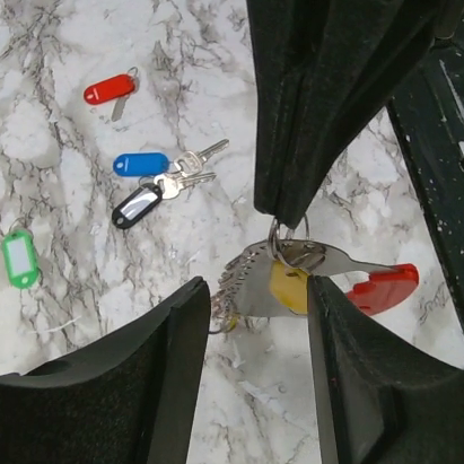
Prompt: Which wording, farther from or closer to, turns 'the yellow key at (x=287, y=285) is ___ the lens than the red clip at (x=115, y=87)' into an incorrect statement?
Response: farther from

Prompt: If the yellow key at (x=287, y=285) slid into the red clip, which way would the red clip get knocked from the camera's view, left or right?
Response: left

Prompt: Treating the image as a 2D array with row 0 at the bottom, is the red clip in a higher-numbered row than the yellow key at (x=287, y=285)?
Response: yes

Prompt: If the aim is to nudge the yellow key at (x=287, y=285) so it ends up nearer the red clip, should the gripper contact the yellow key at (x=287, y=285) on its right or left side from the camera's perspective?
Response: right

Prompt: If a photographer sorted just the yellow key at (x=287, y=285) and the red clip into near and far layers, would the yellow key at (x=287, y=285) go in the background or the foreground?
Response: the foreground

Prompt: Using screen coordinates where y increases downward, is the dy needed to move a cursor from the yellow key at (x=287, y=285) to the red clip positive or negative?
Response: negative

